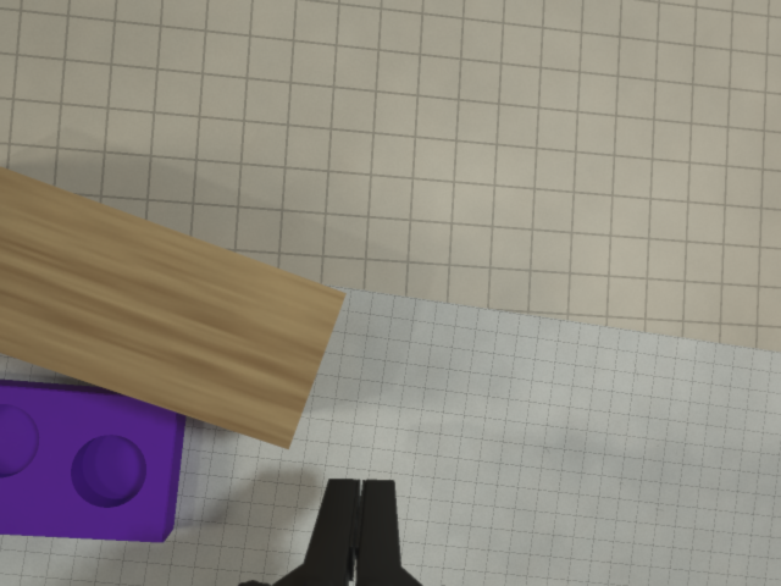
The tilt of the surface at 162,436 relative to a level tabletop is 0 degrees.
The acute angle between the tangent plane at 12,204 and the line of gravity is 90 degrees.
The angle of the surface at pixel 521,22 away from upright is 90 degrees.
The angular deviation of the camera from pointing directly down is 6 degrees.
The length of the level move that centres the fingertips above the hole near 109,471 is 8.4 centimetres.
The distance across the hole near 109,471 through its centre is 2.5 centimetres.
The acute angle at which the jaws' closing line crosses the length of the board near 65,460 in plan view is 4 degrees.
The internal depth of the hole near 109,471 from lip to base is 0.8 centimetres.
